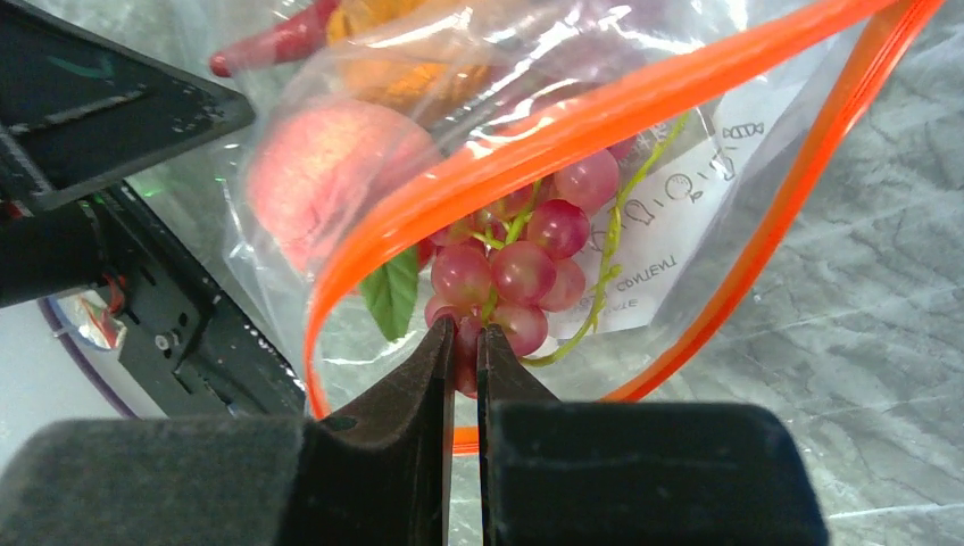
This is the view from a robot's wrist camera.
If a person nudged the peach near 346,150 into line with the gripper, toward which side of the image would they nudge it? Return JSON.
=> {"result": "right"}
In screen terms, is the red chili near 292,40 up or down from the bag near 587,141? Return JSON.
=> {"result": "up"}
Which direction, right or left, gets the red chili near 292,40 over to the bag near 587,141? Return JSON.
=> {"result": "right"}
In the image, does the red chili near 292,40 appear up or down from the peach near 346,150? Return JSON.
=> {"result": "up"}
